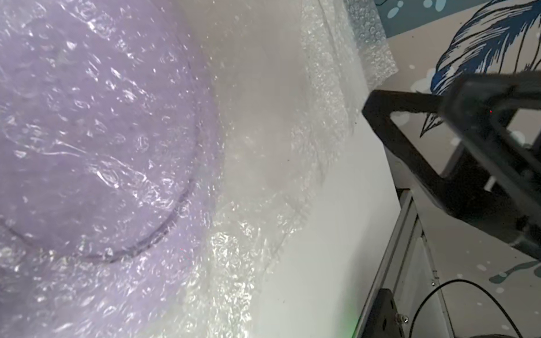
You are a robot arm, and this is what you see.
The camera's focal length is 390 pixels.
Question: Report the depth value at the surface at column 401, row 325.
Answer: about 50.1 cm

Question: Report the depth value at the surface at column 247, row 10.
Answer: about 31.4 cm

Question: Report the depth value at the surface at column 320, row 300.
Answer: about 35.9 cm

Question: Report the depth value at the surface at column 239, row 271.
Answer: about 26.1 cm

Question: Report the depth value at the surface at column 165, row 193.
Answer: about 21.1 cm

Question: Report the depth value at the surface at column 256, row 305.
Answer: about 27.4 cm

